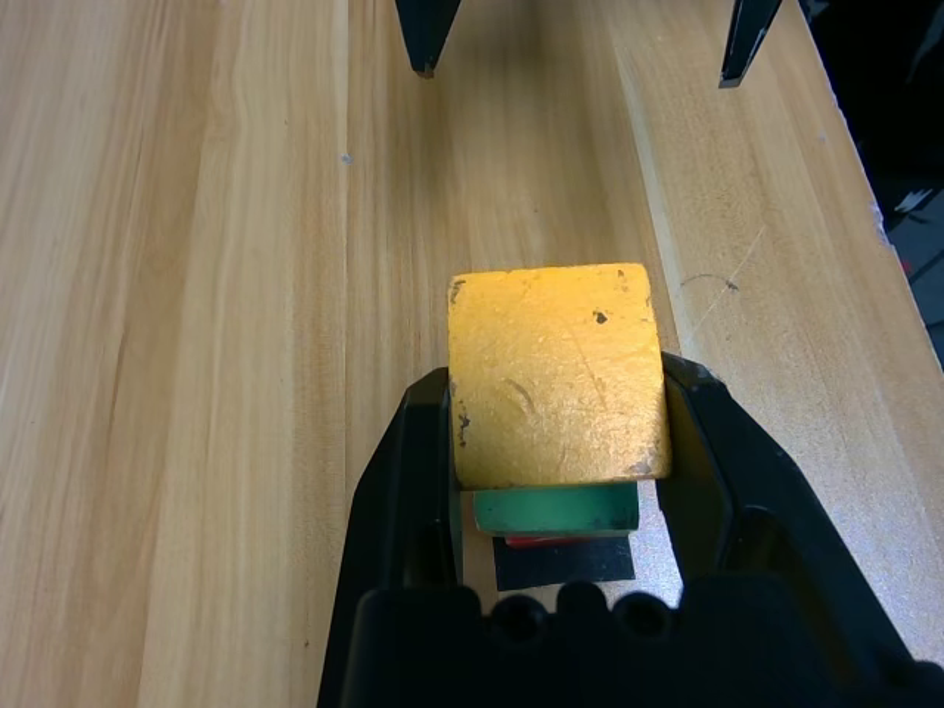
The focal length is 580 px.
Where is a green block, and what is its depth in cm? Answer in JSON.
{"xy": [598, 509], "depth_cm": 11.6}
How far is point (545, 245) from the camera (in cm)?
24.9
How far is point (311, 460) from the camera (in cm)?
22.7
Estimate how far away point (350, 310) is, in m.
0.248
